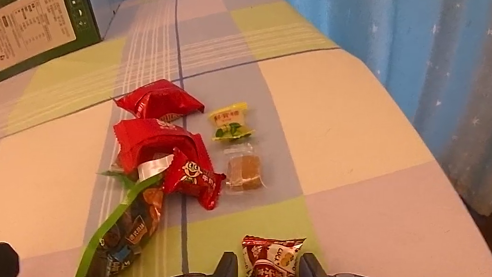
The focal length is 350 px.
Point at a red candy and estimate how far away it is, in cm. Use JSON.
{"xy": [184, 176], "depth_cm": 20.5}
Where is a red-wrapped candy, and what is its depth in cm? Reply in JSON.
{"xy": [269, 260], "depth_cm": 16.8}
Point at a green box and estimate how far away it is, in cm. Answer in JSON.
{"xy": [60, 12], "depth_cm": 38.5}
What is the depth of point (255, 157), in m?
0.228
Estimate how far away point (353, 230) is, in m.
0.195
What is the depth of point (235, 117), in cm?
25.9
